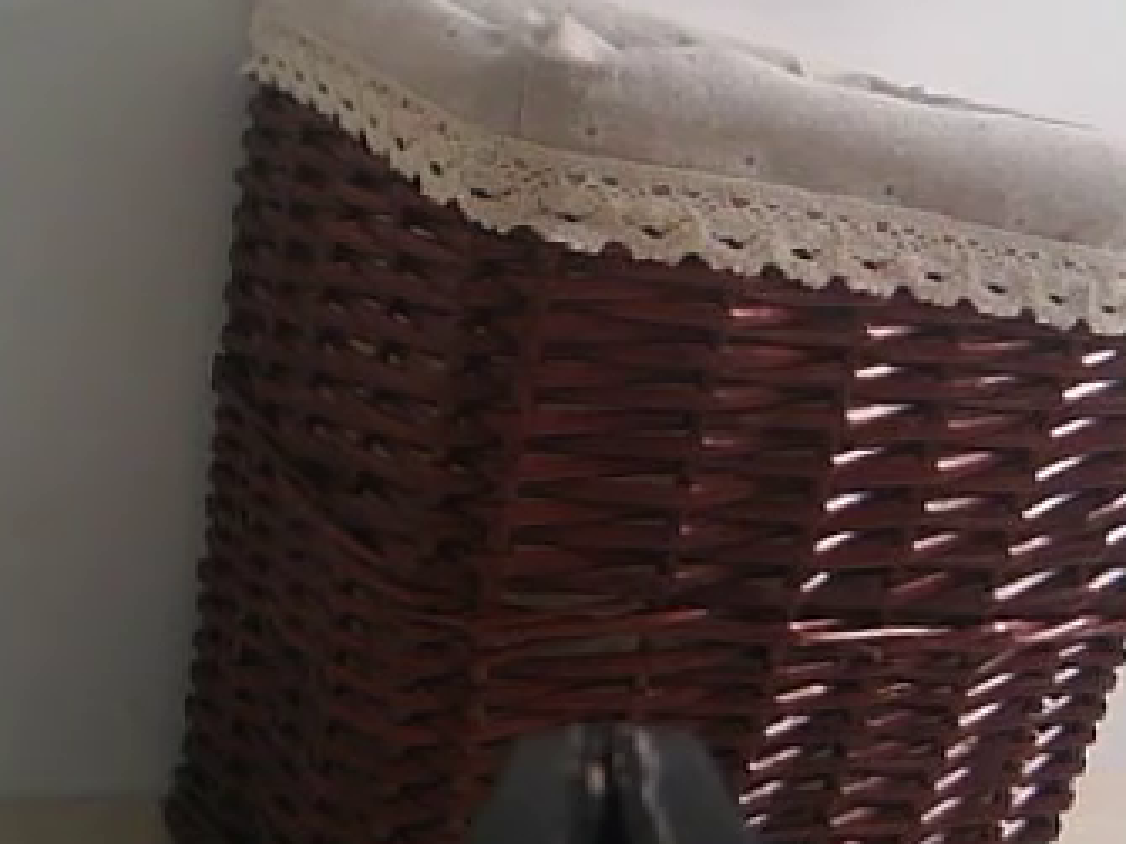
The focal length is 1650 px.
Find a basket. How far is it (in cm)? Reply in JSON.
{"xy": [542, 482], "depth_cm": 43.0}
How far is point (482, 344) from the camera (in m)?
0.409
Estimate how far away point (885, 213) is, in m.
0.441
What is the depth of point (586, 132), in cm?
39.4
